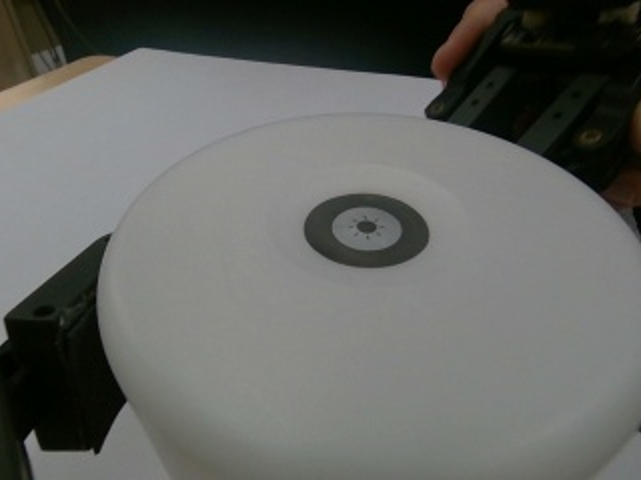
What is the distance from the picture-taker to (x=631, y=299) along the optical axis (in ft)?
0.204

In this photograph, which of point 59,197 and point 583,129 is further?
point 59,197

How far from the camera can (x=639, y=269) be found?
67 millimetres

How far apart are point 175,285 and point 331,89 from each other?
40.4 cm

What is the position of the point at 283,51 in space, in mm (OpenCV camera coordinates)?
(-56, -281, 644)

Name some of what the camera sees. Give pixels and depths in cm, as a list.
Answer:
- lamp (383,301): 6.2 cm

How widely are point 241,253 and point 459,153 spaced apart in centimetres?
5.0

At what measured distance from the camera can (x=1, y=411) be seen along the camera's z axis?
5.6 cm

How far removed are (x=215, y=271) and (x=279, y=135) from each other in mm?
41

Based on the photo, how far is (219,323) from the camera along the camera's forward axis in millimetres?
58

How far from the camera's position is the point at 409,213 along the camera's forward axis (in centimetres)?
7.6

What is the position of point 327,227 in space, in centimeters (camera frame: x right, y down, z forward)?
(0.1, -0.2, 7.3)

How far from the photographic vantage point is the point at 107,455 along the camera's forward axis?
0.159 metres

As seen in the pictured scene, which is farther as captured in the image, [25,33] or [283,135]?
[25,33]

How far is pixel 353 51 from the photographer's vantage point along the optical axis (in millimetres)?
585

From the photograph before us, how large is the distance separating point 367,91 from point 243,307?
0.408m

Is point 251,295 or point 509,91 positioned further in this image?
point 509,91

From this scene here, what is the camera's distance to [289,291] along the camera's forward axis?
0.062 metres
